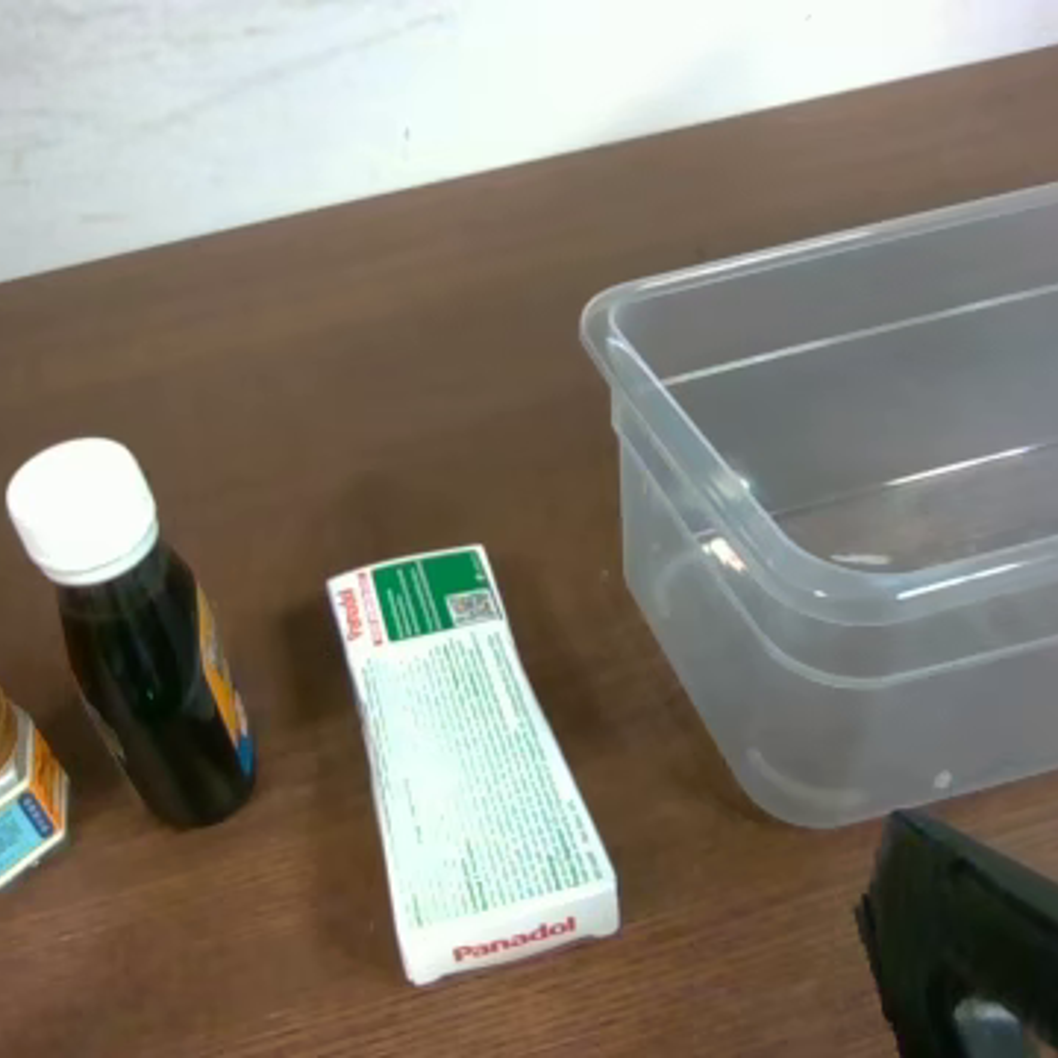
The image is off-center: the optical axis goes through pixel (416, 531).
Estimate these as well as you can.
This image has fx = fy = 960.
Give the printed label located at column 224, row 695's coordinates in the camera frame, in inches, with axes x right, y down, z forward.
(-2.0, 1.7, 10.1)
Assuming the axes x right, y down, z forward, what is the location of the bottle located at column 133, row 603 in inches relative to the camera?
(-2.6, 0.6, 8.7)
